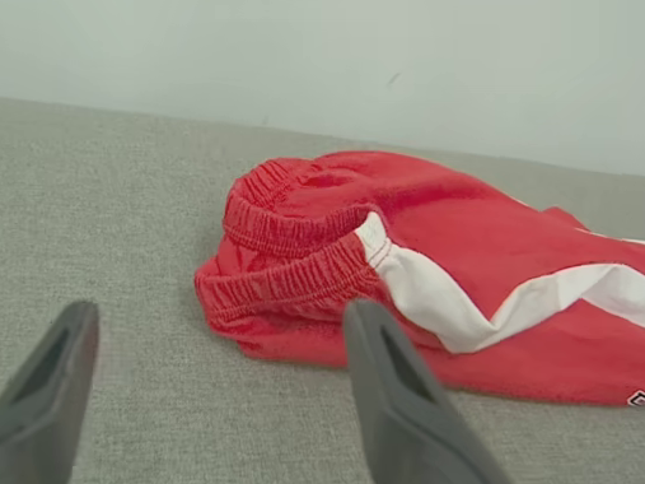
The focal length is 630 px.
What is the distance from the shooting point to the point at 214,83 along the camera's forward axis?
1.897 ft

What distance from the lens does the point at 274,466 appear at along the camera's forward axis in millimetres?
219

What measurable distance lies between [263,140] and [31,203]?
181 millimetres

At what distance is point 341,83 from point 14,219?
410mm

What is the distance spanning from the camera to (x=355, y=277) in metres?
0.24

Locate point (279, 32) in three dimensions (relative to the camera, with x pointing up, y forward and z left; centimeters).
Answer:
(19.1, 57.0, 4.1)

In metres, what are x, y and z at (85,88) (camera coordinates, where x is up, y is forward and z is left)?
(0.140, 0.540, 0.215)

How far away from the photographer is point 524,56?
2.190 feet

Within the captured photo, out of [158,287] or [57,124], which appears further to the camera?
[57,124]

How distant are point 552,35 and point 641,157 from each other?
0.756 feet

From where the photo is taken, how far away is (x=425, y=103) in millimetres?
667

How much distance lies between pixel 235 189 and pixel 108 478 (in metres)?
0.13

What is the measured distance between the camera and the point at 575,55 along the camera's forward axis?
2.247ft

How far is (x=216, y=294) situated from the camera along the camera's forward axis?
0.24 meters

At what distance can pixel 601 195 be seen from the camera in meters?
0.53

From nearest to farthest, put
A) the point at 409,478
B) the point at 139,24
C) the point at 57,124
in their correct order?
the point at 409,478, the point at 57,124, the point at 139,24

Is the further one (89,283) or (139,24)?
(139,24)

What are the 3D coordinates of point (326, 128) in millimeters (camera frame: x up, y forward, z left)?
(116, 646, -2)

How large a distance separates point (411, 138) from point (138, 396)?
0.52 m

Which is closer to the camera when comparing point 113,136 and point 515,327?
point 515,327

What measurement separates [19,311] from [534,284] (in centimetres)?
22.3

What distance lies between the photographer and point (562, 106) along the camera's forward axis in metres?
0.72

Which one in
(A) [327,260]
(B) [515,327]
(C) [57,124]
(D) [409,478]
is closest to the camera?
(D) [409,478]
